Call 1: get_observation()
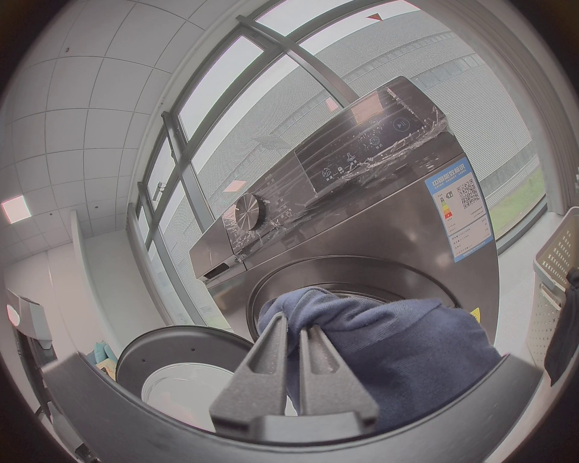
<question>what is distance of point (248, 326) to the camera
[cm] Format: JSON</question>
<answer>{"result_cm": 34.7}</answer>
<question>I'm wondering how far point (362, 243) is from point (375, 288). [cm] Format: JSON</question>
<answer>{"result_cm": 7.5}</answer>
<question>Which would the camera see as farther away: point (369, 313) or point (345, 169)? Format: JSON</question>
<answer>{"result": "point (345, 169)"}</answer>
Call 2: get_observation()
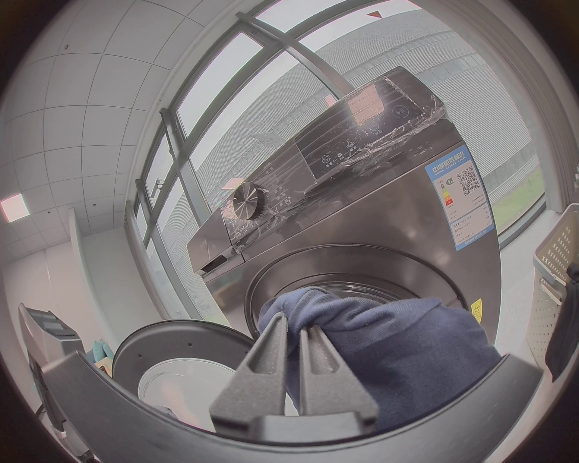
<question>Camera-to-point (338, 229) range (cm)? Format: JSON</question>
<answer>{"result_cm": 19.5}</answer>
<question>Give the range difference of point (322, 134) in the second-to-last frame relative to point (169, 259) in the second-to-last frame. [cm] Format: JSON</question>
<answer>{"result_cm": -194.5}</answer>
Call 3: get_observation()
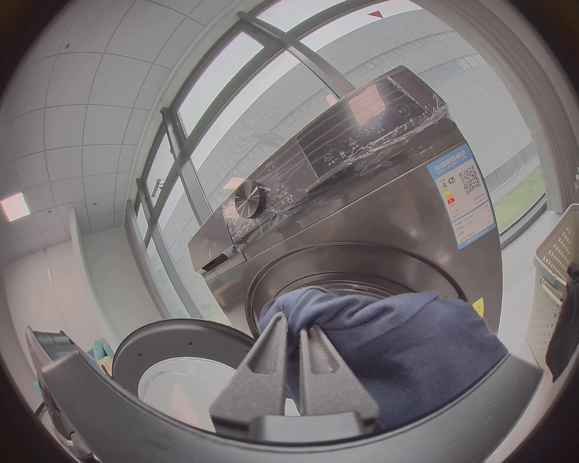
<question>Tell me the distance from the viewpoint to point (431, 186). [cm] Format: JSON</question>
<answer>{"result_cm": 13.5}</answer>
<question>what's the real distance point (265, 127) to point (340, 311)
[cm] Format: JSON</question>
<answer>{"result_cm": 124.9}</answer>
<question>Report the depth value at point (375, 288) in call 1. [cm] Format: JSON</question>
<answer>{"result_cm": 19.9}</answer>
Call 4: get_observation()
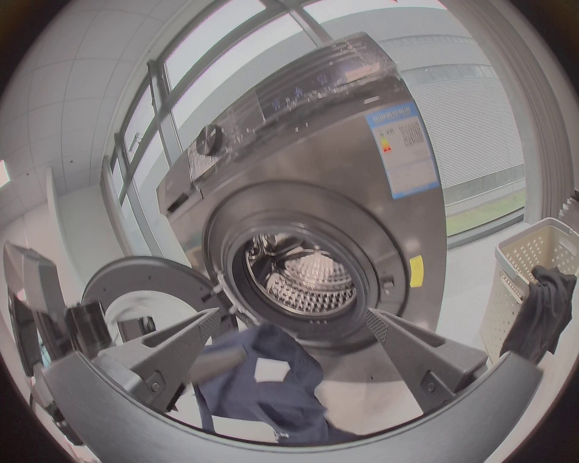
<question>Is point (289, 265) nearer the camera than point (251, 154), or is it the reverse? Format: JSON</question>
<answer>{"result": "point (251, 154)"}</answer>
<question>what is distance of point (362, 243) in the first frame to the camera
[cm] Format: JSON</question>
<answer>{"result_cm": 18.6}</answer>
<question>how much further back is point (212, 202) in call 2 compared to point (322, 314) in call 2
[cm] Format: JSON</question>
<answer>{"result_cm": 134.3}</answer>
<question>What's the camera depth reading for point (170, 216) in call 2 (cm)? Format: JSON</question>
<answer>{"result_cm": 185.1}</answer>
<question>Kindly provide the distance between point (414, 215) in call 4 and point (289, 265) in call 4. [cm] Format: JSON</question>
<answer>{"result_cm": 54.6}</answer>
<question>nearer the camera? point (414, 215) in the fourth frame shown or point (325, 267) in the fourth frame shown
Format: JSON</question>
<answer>{"result": "point (414, 215) in the fourth frame shown"}</answer>
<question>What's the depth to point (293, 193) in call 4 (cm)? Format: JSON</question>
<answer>{"result_cm": 22.7}</answer>
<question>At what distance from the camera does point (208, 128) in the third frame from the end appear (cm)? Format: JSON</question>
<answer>{"result_cm": 127.6}</answer>
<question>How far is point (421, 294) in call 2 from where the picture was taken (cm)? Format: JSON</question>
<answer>{"result_cm": 16.9}</answer>
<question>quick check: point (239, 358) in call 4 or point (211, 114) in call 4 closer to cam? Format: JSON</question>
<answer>{"result": "point (239, 358) in call 4"}</answer>
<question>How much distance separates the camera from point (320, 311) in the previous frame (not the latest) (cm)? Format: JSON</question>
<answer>{"result_cm": 7.1}</answer>
